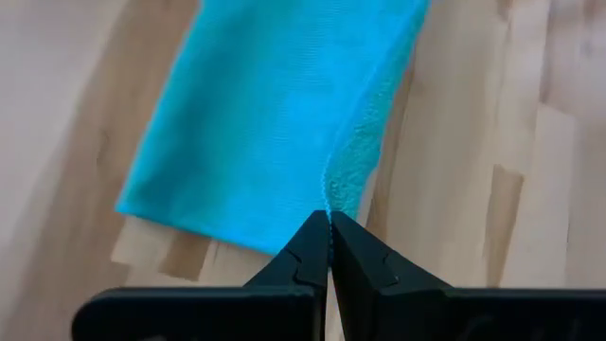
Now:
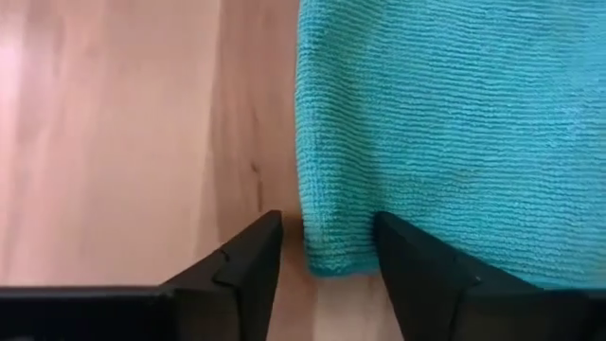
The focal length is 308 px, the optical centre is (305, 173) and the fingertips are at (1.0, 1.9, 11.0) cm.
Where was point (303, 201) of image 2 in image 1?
[133, 166]
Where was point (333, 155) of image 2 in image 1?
[168, 142]
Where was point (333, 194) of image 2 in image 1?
[155, 167]
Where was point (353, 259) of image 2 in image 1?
[151, 210]
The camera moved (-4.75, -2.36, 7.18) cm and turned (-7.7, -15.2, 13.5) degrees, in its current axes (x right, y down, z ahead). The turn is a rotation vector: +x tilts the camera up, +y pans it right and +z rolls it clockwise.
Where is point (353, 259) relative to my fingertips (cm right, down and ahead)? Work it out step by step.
Same point in image 1: (151, 210)
Lens distortion: small
Corrected for the turn = (151, 210) rotated by (7.7, 15.2, -13.5) degrees = (250, 190)
Shift in x = 250 - 353 = -103 px
Pixels from centre = 250 - 305 = -55 px
Depth = (focal length * move right - pixels from centre * move ahead) / shift = (308 * (-4.75) - (-55) * 7.18) / (-103) = (-1463 - (-394.9)) / (-103) = -1068.1 / (-103) = 10.4 cm
Right of the camera = (x - centre x) * depth / focal length = (353 - 305) * 10.4 / 308 = 1.6 cm
Down from the camera = (y - centre y) * depth / focal length = (259 - 173) * 10.4 / 308 = 2.9 cm
From the fingertips = (right, down, depth) - fingertips = (1.6, 2.9, 10.4) - (1.0, 1.9, 11.0) = (0.6, 1.0, -0.6) cm
Is that point where the fingertips would close? yes
